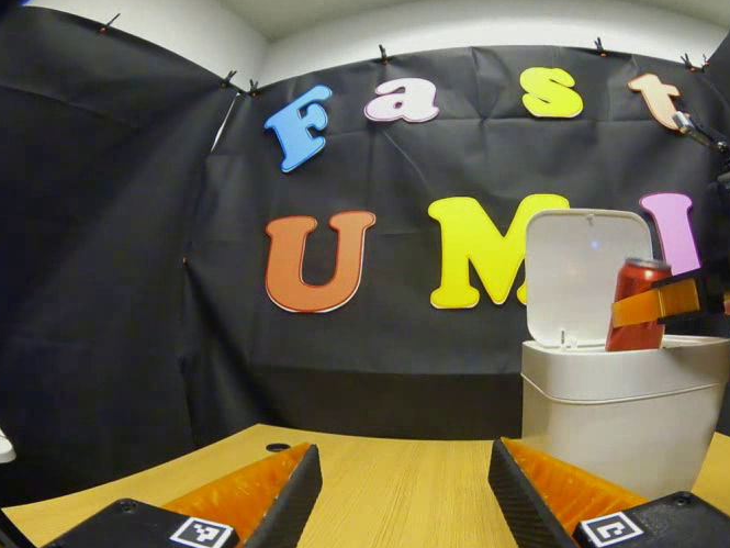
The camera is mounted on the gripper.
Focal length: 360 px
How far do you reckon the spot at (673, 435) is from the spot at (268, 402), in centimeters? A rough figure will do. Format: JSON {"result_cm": 91}
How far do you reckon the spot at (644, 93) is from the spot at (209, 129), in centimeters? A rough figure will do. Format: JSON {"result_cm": 145}
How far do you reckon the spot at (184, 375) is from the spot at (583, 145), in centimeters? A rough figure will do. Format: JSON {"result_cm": 136}
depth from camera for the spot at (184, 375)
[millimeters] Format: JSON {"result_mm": 875}
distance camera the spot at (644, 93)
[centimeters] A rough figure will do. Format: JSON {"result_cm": 70}
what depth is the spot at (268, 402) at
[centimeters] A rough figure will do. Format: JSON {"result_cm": 87}
